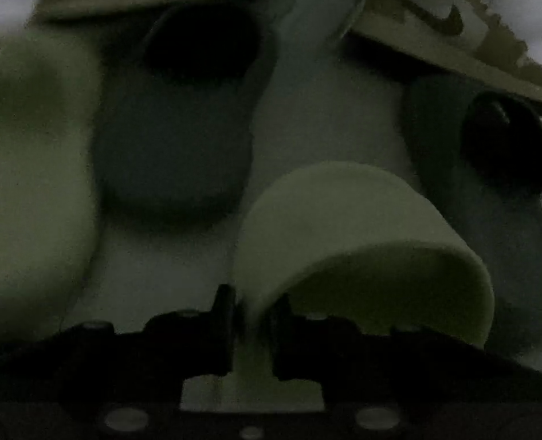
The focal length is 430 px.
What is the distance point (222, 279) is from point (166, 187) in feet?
0.197

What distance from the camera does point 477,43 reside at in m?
0.328

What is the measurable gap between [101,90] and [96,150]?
59 millimetres

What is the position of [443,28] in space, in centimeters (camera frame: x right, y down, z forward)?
(16.0, -17.1, 33.5)

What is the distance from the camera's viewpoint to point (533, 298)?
8.26 inches

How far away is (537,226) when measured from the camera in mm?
244

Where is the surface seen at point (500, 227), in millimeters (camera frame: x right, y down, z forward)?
(142, 7, 235)

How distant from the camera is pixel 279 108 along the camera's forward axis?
0.336m

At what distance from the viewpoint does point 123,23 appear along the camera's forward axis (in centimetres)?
30.2

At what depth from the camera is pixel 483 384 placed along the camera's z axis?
6.9cm

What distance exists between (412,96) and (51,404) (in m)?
0.344

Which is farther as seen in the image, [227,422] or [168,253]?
[168,253]

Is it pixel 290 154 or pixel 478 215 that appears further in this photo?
pixel 290 154

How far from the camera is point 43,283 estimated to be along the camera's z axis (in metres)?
0.195

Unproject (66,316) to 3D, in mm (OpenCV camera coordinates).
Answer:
(-107, 53, 202)

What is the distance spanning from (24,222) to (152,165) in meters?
0.081

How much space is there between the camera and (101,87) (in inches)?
10.61

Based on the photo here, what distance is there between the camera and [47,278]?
7.74 inches

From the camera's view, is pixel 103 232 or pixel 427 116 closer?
pixel 103 232

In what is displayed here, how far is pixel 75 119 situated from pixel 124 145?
0.132 ft

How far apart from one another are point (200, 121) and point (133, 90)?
0.054 meters

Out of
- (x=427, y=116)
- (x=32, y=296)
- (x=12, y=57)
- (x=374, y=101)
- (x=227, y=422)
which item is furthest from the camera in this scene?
(x=374, y=101)

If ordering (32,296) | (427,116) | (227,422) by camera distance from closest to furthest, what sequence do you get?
1. (227,422)
2. (32,296)
3. (427,116)
